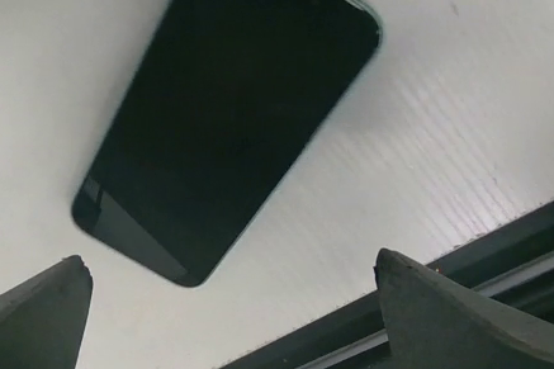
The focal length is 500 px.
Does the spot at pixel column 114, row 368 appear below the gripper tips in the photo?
yes
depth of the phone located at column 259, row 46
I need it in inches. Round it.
~7 inches
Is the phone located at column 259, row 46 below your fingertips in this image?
no
